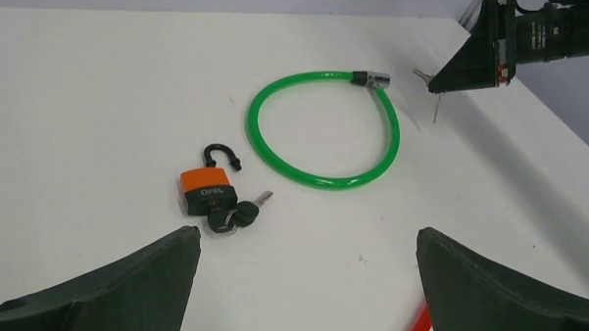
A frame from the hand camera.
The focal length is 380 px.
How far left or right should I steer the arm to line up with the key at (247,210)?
left by 6.0 cm
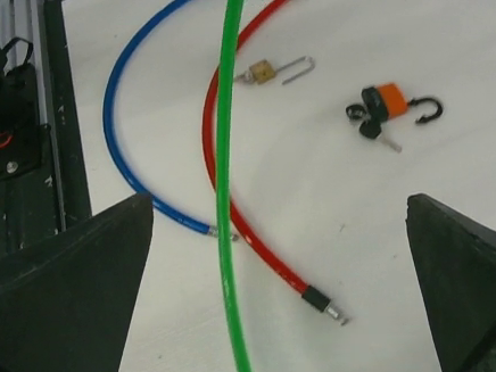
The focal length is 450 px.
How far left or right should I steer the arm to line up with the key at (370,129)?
right by 10.3 cm
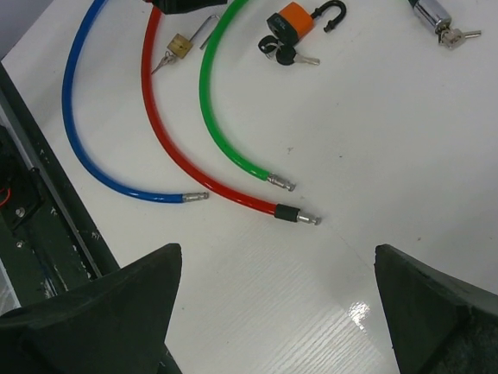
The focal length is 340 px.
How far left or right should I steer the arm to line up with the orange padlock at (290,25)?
right by 1.3 cm
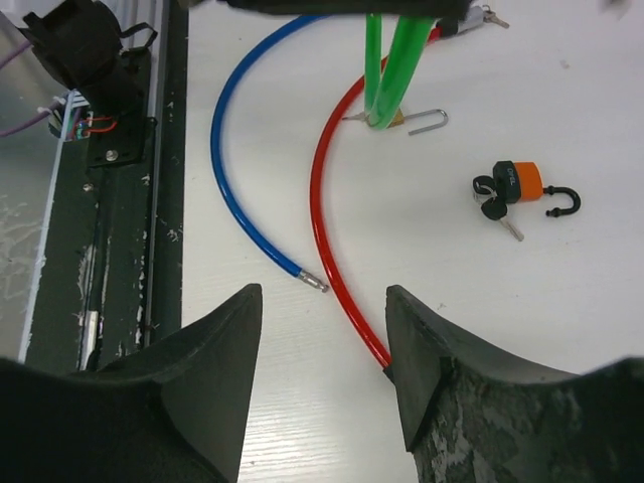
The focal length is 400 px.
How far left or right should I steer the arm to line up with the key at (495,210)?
right by 17.9 cm
